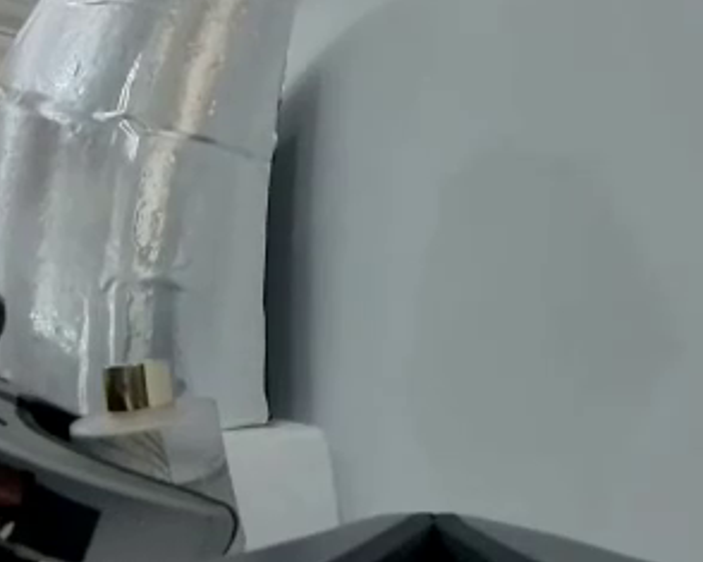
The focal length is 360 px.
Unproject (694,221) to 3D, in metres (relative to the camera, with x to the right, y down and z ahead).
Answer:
(0.230, -0.051, 0.180)

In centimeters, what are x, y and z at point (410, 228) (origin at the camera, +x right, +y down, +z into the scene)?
(6.2, -5.8, 39.1)

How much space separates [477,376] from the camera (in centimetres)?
29.4

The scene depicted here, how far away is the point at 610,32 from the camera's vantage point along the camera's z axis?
0.247 m

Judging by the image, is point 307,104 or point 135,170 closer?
point 135,170

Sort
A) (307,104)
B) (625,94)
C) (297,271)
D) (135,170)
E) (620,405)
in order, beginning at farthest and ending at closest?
(307,104)
(297,271)
(135,170)
(625,94)
(620,405)

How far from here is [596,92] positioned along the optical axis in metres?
0.252

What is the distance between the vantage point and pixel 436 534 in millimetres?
84

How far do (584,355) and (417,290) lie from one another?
180 millimetres

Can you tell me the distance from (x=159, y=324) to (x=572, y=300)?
15.54 inches

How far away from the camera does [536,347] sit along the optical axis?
10.10 inches

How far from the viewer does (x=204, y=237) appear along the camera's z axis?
1.387 feet

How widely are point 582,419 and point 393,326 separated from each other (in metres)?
0.215

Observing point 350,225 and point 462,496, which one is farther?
point 350,225

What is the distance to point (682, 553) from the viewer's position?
0.438 feet

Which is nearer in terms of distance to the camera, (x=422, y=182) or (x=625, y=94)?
(x=625, y=94)

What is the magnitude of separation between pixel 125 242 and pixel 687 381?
509 millimetres

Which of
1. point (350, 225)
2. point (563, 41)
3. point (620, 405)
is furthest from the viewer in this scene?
point (350, 225)

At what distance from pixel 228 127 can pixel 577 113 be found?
407 millimetres

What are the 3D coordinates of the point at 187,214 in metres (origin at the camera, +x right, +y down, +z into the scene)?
(-0.189, -0.079, 0.416)

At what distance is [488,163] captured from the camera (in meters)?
0.326

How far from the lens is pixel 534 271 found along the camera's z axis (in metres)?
0.271

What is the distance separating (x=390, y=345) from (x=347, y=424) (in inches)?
4.67
